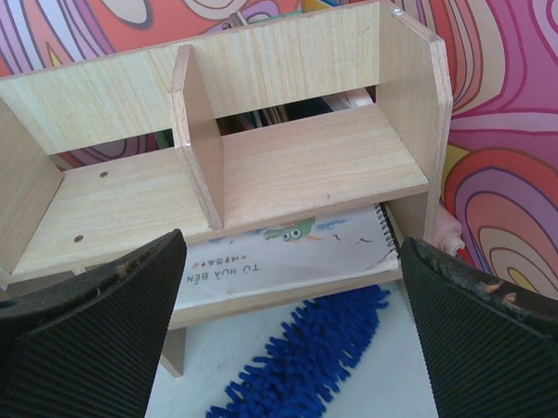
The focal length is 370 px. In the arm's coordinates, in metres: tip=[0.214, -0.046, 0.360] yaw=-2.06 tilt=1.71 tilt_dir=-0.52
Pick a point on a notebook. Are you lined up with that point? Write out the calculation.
Notebook: at (352, 243)
Where the gripper would land if it went straight down: (322, 364)
Error right in the picture ~ 0.031 m
Error up in the picture ~ 0.178 m
Picture right, in the arm's axes = (cos(yaw), sin(yaw)) = (cos(-2.06), sin(-2.06)) = (-0.470, -0.883)
Picture up, in the arm's axes = (-sin(yaw), cos(yaw)) = (0.883, -0.470)
Move = error right * picture right + error up * picture up = 0.031 * (-0.470, -0.883) + 0.178 * (0.883, -0.470) = (0.143, -0.111) m
Goal = tip + move = (0.214, -0.046) + (0.143, -0.111) = (0.357, -0.157) m
Length of the move = sqrt(0.143**2 + (-0.111)**2) = 0.181 m
Lined up (within 0.02 m)? 0.181 >= 0.02, so no
